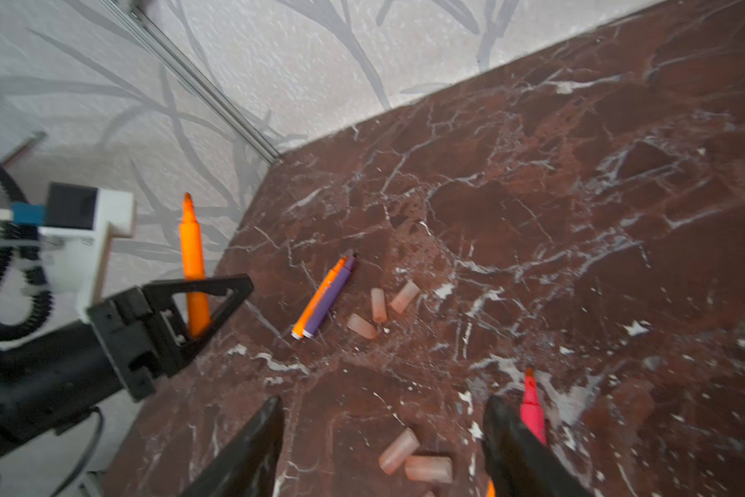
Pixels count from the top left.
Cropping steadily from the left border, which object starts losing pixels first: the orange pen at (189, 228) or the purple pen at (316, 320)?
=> The orange pen.
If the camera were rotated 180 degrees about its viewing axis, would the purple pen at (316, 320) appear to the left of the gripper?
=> No.
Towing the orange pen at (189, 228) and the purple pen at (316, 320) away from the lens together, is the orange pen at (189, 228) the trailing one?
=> Yes.
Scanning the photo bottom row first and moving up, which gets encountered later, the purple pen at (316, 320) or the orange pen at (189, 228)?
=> The orange pen.
